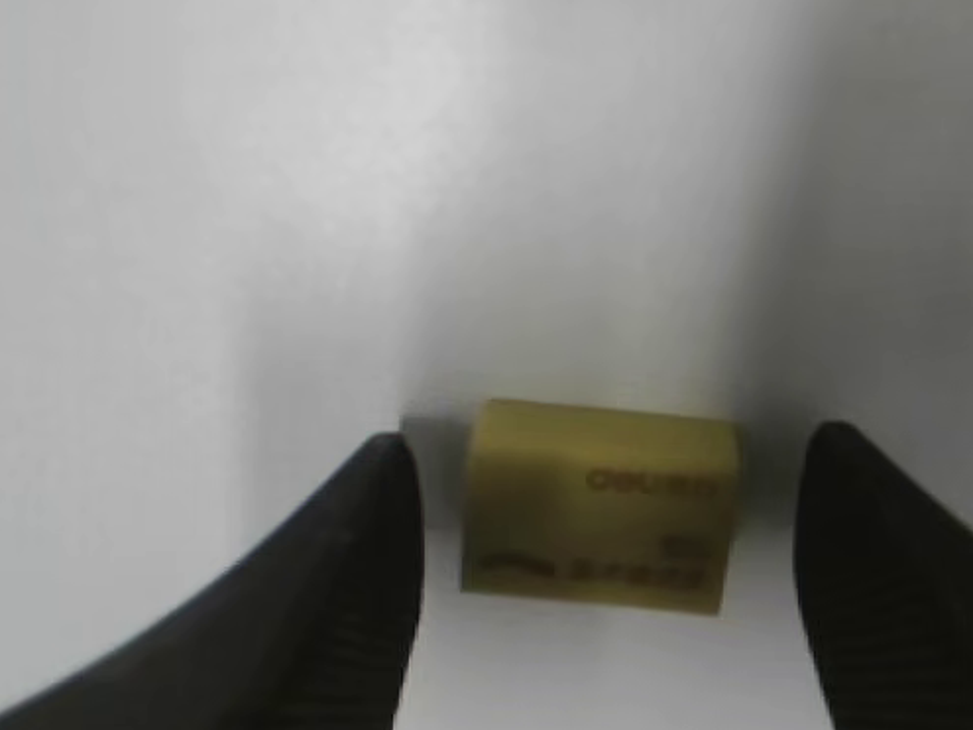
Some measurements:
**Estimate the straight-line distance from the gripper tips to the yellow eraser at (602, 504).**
1.3 cm

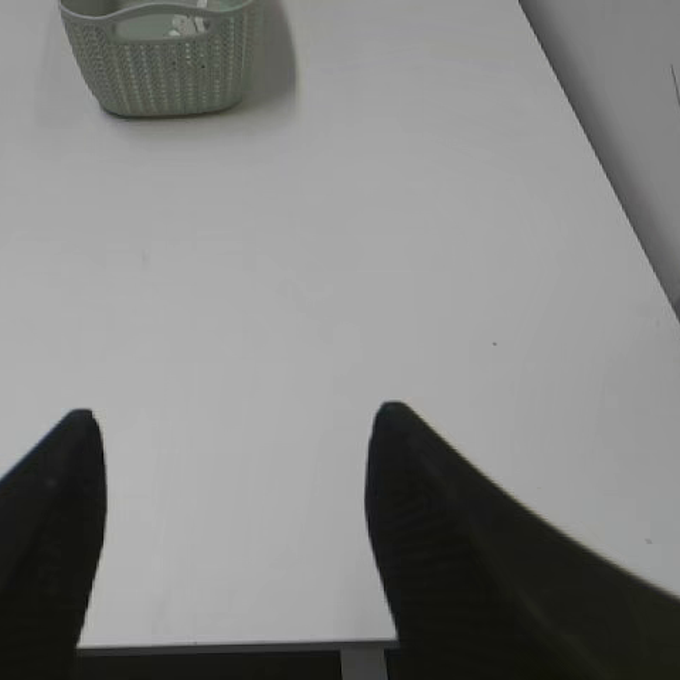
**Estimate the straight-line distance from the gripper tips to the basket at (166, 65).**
42.7 cm

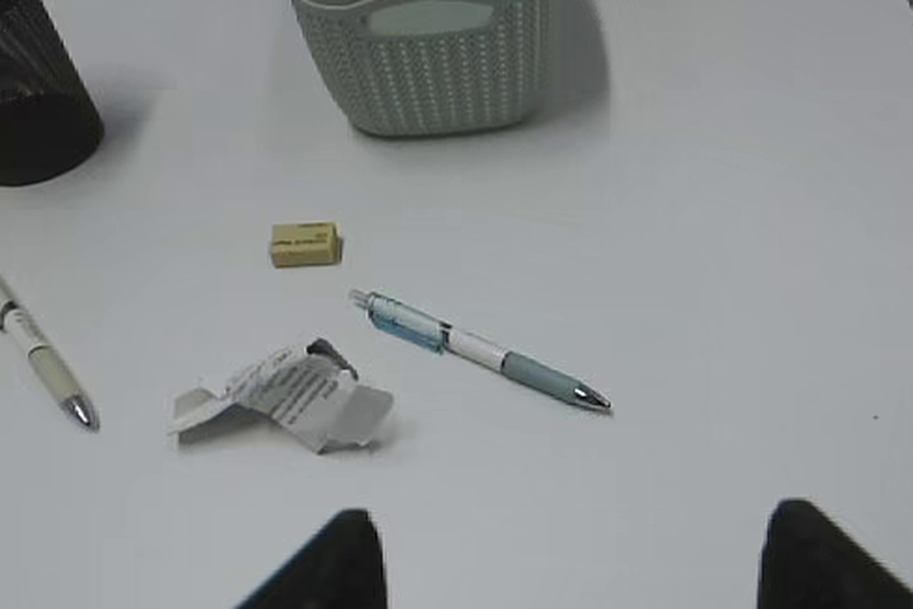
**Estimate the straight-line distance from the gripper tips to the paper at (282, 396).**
30.3 cm

